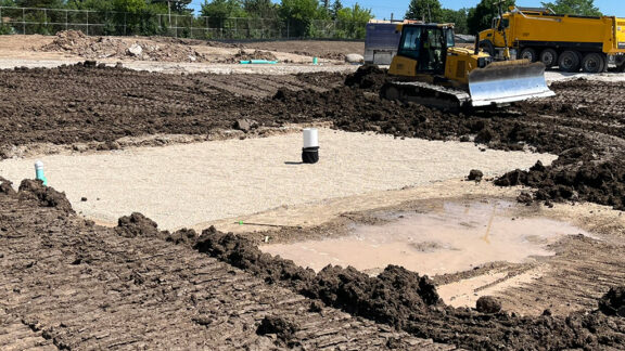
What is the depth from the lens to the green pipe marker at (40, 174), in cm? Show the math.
Edge pixels: (38, 160), (43, 185)
Actual size across the line of sight ≈ 37.9 cm
Size in pixels = √((43 - 38)² + (185 - 160)²) = 25 px
Focal length ≈ 790 px
Distance = focal length · actual size / size in pixels = 790 · 37.9 / 25 = 1197.6 cm
